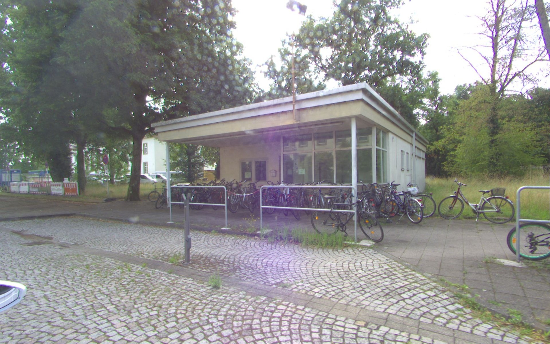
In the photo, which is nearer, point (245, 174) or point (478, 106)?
point (245, 174)

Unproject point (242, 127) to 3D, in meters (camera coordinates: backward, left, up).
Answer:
(-10.38, 1.21, 1.76)

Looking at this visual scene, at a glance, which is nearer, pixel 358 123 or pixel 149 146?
pixel 358 123

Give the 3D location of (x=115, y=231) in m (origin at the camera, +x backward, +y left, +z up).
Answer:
(-8.61, 4.91, -1.59)

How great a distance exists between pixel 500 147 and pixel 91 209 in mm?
27171

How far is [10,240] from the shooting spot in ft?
25.9

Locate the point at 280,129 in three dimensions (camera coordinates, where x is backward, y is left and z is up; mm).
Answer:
(-10182, -178, 1669)

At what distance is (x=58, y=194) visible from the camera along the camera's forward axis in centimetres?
2384

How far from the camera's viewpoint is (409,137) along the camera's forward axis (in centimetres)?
1522

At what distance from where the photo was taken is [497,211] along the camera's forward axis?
7420 mm

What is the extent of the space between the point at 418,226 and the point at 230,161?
36.0 ft

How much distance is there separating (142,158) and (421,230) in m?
15.8

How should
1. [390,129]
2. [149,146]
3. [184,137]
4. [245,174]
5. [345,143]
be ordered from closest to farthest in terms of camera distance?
[390,129]
[184,137]
[345,143]
[245,174]
[149,146]

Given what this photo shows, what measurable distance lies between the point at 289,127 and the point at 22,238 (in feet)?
28.9

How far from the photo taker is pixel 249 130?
10.3 m

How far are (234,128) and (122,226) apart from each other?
5032 mm

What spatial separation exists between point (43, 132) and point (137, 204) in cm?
1333

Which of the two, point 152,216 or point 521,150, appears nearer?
point 152,216

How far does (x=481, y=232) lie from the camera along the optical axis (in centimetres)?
662

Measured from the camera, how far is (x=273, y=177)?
14443 millimetres

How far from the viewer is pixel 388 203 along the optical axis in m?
7.80

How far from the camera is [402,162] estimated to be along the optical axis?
1388 cm

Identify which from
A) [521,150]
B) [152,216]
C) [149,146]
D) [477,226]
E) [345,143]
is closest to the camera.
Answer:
[477,226]
